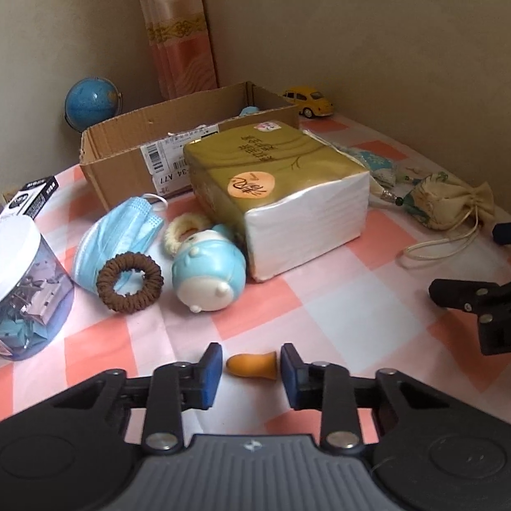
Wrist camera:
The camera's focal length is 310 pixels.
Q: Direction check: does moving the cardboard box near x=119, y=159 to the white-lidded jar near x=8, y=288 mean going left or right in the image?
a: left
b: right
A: a
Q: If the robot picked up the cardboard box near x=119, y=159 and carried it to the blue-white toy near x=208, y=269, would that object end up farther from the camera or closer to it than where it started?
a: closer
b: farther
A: a
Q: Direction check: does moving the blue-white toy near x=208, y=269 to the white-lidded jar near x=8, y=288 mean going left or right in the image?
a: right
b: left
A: b
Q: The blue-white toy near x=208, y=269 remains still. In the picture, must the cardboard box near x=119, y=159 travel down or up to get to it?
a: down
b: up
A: a
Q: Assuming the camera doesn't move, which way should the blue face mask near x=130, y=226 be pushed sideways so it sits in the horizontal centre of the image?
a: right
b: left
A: a
